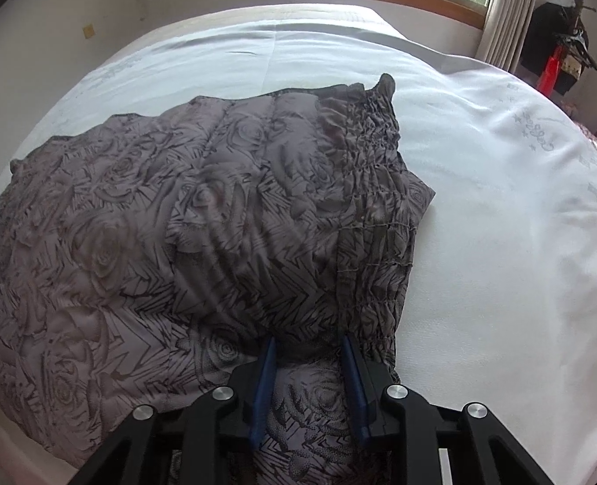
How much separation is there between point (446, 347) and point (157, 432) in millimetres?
140

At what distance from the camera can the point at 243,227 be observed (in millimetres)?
128

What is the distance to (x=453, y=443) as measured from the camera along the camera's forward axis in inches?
2.18

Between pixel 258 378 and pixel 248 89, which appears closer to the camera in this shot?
pixel 258 378

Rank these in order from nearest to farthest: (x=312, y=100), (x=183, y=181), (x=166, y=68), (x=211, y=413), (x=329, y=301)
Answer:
(x=211, y=413) < (x=329, y=301) < (x=183, y=181) < (x=312, y=100) < (x=166, y=68)

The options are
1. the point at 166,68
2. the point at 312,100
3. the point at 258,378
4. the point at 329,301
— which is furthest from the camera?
the point at 166,68

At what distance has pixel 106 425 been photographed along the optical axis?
0.276ft

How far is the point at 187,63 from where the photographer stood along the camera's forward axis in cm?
34.6

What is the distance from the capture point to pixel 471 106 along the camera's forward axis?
24.1 centimetres

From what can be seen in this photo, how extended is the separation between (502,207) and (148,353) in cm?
26.1

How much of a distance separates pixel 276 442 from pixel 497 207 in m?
0.219

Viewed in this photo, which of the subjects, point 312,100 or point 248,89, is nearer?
point 312,100

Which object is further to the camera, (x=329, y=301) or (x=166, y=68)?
(x=166, y=68)

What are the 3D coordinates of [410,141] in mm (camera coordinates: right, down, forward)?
(94, -89, 204)

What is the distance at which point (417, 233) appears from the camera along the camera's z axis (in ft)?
0.513

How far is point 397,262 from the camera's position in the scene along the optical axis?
0.118 metres

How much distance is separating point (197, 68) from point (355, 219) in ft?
1.182

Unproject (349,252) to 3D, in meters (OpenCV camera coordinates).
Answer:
(0.023, 0.004, 0.117)

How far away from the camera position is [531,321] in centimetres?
12.5

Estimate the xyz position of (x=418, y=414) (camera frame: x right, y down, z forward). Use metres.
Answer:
(0.036, 0.050, 0.062)

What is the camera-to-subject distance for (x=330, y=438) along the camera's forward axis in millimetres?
88

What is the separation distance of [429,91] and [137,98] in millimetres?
368
